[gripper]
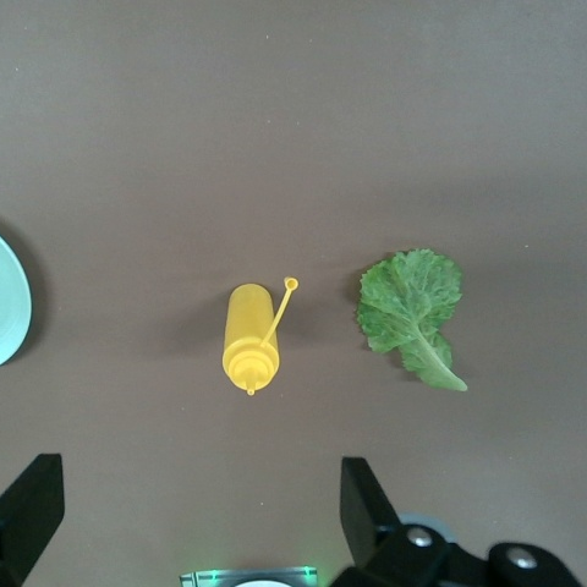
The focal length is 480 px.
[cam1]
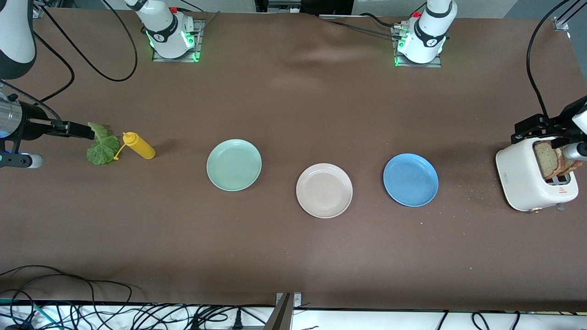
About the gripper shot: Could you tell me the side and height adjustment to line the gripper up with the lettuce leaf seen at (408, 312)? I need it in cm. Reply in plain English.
To face the lettuce leaf seen at (408, 312) head-on, the hand should translate 20 centimetres to the right and 0 centimetres up.
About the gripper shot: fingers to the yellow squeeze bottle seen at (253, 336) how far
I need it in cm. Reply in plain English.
The yellow squeeze bottle seen at (253, 336) sits 23 centimetres from the gripper's fingertips.
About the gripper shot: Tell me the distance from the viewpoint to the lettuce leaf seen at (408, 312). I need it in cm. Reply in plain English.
The depth of the lettuce leaf seen at (408, 312) is 50 centimetres.
